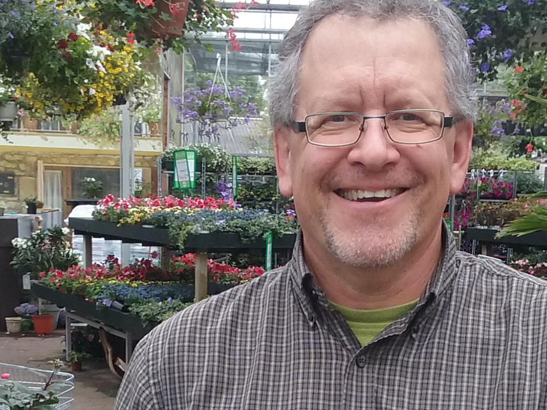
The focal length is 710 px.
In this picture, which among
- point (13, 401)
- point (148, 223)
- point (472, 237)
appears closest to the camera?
point (13, 401)

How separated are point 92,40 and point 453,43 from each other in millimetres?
3576

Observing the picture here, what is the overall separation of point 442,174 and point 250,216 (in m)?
3.84

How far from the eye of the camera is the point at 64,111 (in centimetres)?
514

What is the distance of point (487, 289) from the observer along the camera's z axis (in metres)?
1.09

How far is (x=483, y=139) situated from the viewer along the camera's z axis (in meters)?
8.78

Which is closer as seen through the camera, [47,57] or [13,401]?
[13,401]

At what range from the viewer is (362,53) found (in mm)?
1007

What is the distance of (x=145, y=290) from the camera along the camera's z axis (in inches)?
207

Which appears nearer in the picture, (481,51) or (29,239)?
(481,51)

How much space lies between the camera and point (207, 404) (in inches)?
42.2

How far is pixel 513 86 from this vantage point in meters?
6.21

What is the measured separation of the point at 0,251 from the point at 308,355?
7.98 meters

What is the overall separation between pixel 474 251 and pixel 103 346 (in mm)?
3680

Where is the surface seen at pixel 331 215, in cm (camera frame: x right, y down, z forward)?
(8, 2, 103)

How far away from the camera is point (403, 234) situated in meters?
1.02

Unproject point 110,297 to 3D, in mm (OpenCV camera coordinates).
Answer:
(-1197, 677, 5270)

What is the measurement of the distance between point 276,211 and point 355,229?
7.21 metres

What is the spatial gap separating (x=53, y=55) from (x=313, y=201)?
3.18 meters

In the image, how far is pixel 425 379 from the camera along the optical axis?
101 centimetres

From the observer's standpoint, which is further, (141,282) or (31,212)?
(31,212)

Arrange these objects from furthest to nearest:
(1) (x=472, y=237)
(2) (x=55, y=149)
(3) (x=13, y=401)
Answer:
(2) (x=55, y=149) > (1) (x=472, y=237) > (3) (x=13, y=401)

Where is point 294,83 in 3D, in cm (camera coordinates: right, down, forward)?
(3, -19, 108)
